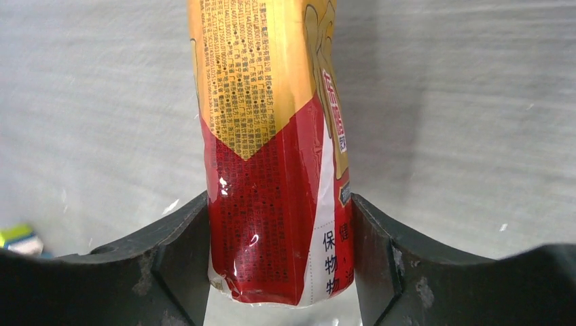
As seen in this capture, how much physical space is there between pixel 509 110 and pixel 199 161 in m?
0.22

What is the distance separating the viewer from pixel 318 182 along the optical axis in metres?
0.11

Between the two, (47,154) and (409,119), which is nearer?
(409,119)

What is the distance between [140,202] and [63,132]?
0.14 metres

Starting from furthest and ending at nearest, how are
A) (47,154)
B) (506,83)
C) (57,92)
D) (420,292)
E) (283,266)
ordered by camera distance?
1. (47,154)
2. (57,92)
3. (506,83)
4. (283,266)
5. (420,292)

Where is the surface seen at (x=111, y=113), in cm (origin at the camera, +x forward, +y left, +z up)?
(28.8, 17.6, 5.0)

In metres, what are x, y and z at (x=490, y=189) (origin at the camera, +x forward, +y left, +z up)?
(0.159, -0.110, -0.014)

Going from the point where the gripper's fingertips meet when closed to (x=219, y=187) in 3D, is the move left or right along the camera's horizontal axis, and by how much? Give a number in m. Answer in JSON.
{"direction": "left", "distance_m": 0.023}

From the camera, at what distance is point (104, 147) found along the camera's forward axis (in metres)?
0.30

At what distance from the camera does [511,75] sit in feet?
0.48

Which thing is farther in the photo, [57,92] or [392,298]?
[57,92]

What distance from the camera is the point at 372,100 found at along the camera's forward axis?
6.99 inches

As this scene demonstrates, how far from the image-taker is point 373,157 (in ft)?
0.60

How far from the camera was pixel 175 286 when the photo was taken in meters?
0.09

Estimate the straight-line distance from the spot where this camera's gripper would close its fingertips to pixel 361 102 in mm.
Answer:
79

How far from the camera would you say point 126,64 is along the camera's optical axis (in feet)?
0.87

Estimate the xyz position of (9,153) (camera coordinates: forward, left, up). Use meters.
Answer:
(0.400, 0.386, 0.014)

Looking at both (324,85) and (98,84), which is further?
(98,84)

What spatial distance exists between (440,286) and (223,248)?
77mm

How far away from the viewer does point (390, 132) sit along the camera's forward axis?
176mm

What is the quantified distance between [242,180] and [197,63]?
0.159 ft

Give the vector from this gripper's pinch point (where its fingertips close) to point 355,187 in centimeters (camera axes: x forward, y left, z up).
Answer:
(4.3, -4.6, 0.1)

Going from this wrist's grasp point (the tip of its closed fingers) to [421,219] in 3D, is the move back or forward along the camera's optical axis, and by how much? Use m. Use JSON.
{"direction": "forward", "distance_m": 0.029}

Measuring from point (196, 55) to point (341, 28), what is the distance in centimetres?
10.2

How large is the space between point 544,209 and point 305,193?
13.4 centimetres

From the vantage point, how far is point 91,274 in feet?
0.16

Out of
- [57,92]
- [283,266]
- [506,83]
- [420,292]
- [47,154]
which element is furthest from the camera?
[47,154]
